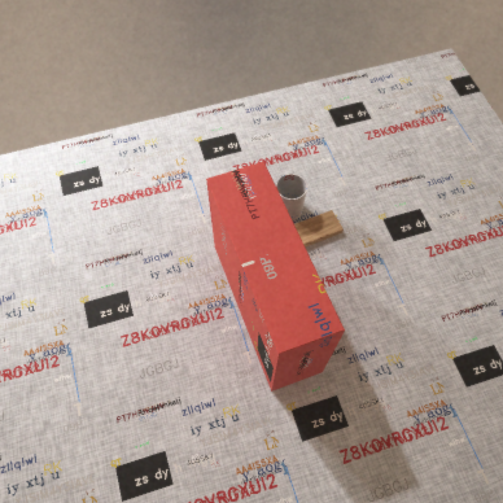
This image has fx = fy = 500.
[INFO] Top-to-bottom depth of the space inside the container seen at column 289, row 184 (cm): 4.0 cm
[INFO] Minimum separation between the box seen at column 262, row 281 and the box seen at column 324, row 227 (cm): 2.3 cm
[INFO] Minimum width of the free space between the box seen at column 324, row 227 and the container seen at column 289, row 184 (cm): 0.8 cm
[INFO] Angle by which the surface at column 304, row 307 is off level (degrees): 0°
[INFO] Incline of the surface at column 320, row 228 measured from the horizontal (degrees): 1°
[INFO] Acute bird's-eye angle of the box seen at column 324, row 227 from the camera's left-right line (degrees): 24°
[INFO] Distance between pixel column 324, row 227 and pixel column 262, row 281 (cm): 18.5 cm
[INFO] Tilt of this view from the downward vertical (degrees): 28°
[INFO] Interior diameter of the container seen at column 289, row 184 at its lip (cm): 3.1 cm
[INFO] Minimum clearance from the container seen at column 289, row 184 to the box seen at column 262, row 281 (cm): 2.8 cm
